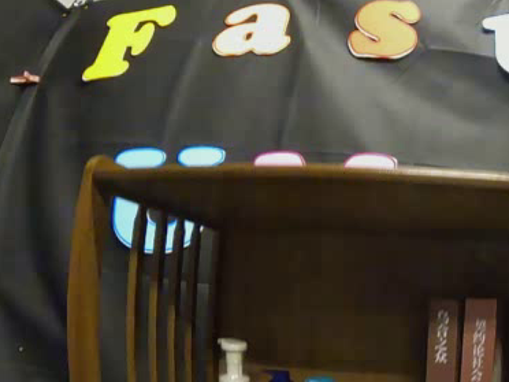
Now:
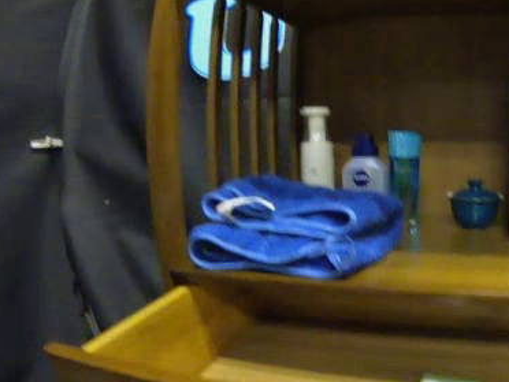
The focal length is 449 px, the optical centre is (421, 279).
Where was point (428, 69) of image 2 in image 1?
[345, 293]
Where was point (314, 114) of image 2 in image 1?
[231, 349]
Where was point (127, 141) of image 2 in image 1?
[45, 293]
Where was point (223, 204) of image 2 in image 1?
out of view
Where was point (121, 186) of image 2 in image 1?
[36, 338]
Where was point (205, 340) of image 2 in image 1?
out of view
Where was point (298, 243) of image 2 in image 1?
out of view
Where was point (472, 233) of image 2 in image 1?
out of view
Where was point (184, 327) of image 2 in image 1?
out of view
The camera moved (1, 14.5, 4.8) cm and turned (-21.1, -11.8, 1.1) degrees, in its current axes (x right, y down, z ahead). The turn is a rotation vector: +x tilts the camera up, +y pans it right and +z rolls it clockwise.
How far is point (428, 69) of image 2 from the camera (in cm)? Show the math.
In image 1: (345, 293)
Lens distortion: too large to triangulate
Estimated depth ≈ 63.6 cm
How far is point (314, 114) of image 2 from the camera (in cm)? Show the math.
In image 1: (231, 349)
Lens distortion: too large to triangulate
Estimated depth ≈ 55.4 cm
